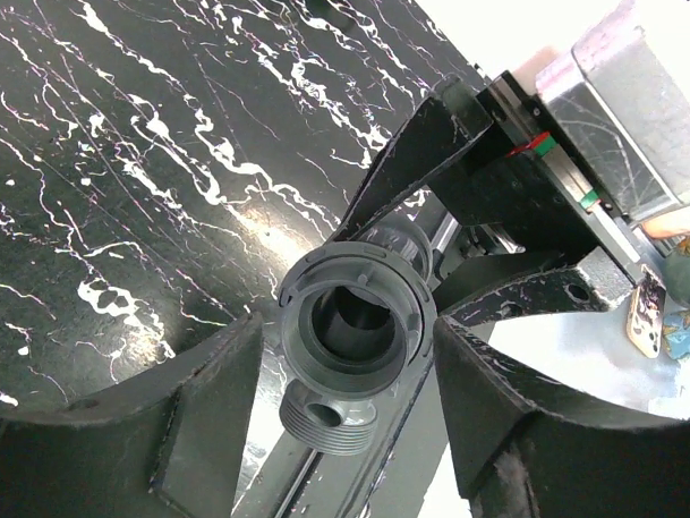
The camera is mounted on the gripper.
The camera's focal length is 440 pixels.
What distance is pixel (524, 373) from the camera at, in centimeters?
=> 9.2 centimeters
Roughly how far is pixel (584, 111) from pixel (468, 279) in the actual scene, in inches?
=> 4.9 inches
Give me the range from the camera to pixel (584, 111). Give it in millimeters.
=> 92 millimeters
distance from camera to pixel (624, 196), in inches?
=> 3.9 inches
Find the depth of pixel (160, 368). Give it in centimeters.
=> 9.5 centimeters
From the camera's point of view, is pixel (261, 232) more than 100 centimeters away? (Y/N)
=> N
